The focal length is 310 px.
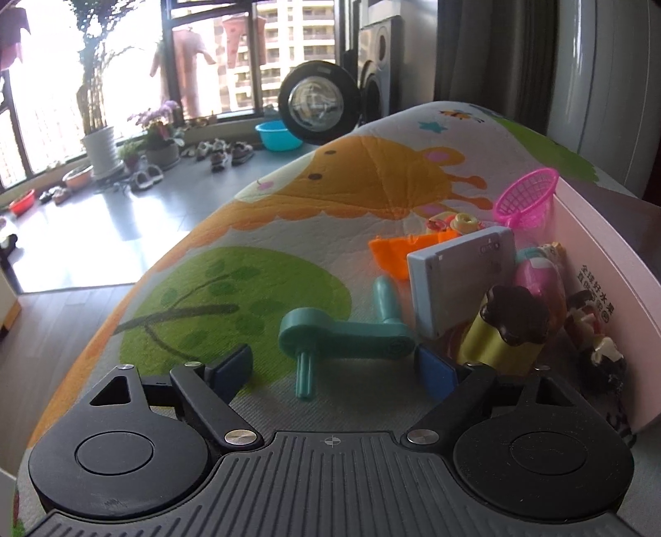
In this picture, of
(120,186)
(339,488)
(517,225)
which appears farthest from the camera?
(120,186)

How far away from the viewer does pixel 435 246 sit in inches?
6.50

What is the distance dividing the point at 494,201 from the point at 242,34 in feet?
7.99

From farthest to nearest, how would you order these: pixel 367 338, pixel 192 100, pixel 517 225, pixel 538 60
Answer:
pixel 192 100
pixel 538 60
pixel 517 225
pixel 367 338

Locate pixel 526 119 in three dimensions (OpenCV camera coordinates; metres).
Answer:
(0.509, -0.399, 0.615)

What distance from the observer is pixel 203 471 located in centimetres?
4.8

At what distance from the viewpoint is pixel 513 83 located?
569 mm

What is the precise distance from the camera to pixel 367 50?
1127 mm

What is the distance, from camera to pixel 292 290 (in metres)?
0.20

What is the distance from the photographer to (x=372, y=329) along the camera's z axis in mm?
151

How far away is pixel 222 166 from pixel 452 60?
1.59 meters

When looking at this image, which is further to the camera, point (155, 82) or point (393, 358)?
point (155, 82)

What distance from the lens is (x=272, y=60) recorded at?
1.93 m

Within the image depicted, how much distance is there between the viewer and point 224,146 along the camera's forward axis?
1.99 metres

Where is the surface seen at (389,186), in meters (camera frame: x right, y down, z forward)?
(0.060, -0.090, 0.310)

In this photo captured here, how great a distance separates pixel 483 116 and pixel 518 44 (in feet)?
1.07

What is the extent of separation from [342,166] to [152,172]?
2.01 m

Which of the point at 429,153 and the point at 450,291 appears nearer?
the point at 450,291

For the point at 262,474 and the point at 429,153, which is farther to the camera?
the point at 429,153

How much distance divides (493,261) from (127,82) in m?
2.82

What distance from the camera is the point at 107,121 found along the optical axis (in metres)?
1.81

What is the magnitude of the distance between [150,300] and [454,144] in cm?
40.4

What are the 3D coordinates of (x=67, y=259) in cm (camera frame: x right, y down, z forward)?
(-136.2, -7.0, 116.1)
